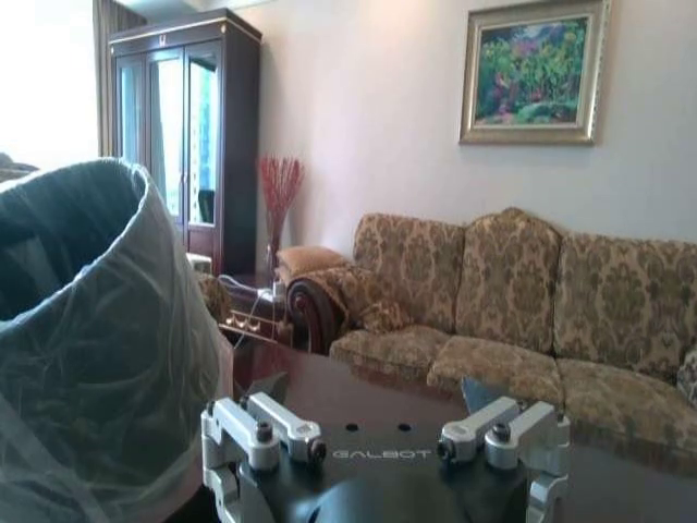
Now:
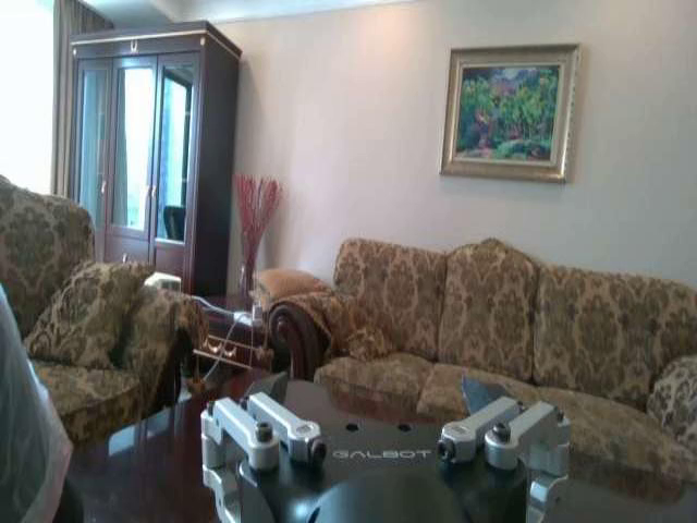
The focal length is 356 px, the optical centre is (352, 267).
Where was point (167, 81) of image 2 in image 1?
[193, 70]
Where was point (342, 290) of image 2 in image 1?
[361, 265]
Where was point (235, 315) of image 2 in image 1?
[259, 292]
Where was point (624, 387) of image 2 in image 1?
[651, 358]
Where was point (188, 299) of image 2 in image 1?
[211, 279]
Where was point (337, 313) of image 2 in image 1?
[352, 288]
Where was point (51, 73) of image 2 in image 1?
[94, 73]
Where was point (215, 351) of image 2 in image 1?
[241, 326]
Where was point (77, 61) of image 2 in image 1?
[115, 59]
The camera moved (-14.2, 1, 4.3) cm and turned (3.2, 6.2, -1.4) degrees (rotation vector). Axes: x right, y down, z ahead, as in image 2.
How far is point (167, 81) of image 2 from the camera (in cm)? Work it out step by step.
Match in image 1: (193, 70)
Lens distortion: small, but non-square pixels can throw off triangulation
Depth by eye ≈ 291.6 cm
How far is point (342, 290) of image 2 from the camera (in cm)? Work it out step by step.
Match in image 1: (361, 265)
Lens distortion: small
Without the rotation = (361, 265) rotated by (-3.2, -6.2, 1.4) degrees = (322, 285)
Shift in x = 322 − 342 = -20 px
Pixels from centre = 322 − 352 = -30 px
Depth = (focal length × move right − pixels from centre × move ahead) / shift = (356 × (-14.2) − (-30) × 4.3) / (-20) = (-5055.2 − (-129)) / (-20) = -4926.2 / (-20) = 246.3 cm
